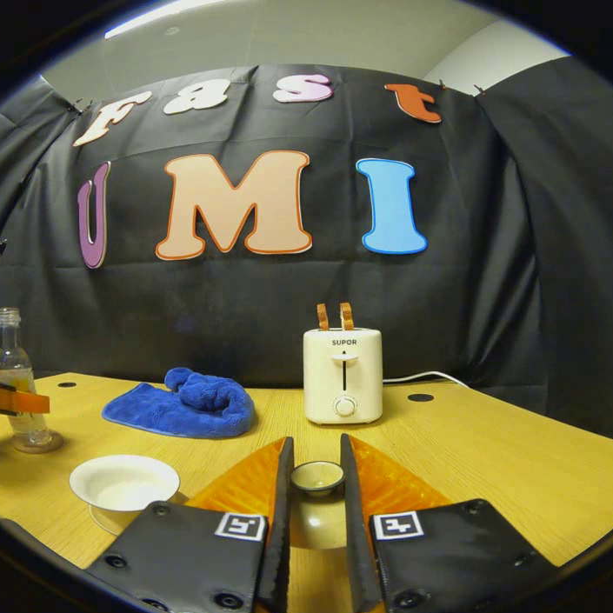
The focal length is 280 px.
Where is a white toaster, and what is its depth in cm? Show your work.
Position in the image: (341, 350)
Opposite edges: (303, 376), (382, 376)
Apparent size = 382 - 303 = 79 px
Actual size ≈ 13.4 cm
Depth = focal length × actual size / apparent size = 280 × 13.4 / 79 = 47.5 cm
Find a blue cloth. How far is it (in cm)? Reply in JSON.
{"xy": [205, 405], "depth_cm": 46.4}
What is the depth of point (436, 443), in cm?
34.8
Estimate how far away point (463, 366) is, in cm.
68.3
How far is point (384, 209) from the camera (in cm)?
67.8
